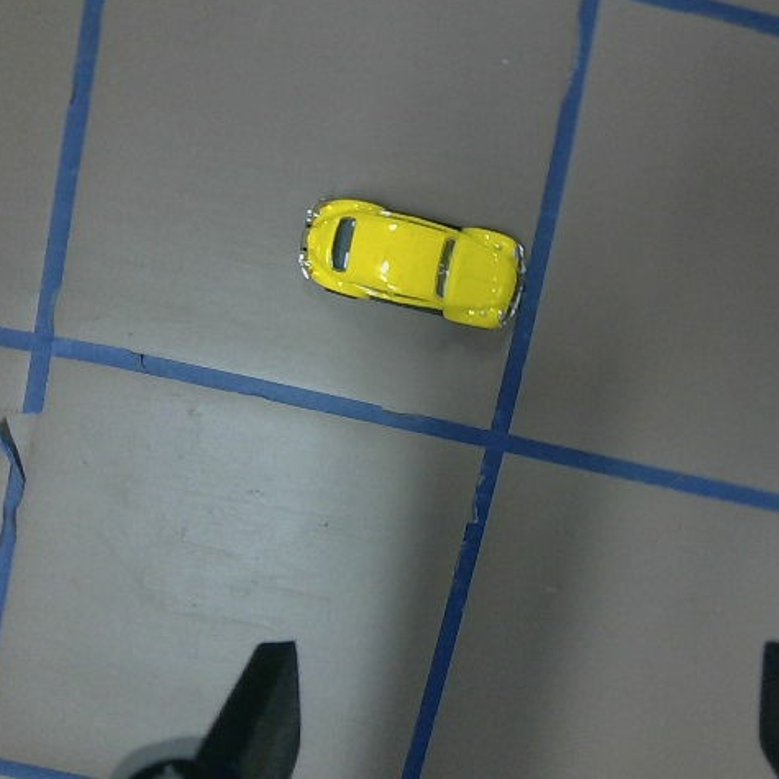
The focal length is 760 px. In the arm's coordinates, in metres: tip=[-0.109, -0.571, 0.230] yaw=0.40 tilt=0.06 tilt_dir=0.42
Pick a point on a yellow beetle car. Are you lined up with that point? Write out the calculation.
Yellow beetle car: at (364, 250)
Spot straight below the gripper: (462, 452)
Gap right in the picture ≈ -0.047 m
Gap up in the picture ≈ 0.102 m
Picture right, in the arm's axes = (cos(yaw), sin(yaw)) = (cos(0.40), sin(0.40)) = (0.921, 0.389)
Picture up, in the arm's axes = (-sin(yaw), cos(yaw)) = (-0.389, 0.921)
Move = gap right × picture right + gap up × picture up = -0.047 × (0.921, 0.389) + 0.102 × (-0.389, 0.921) = (-0.083, 0.076) m
New position = tip + move = (-0.109, -0.571) + (-0.083, 0.076) = (-0.192, -0.495) m
Length of the move = √((-0.083)² + 0.076²) = 0.113 m
Lined up (within 0.02 m)? 0.113 ≥ 0.02, so no
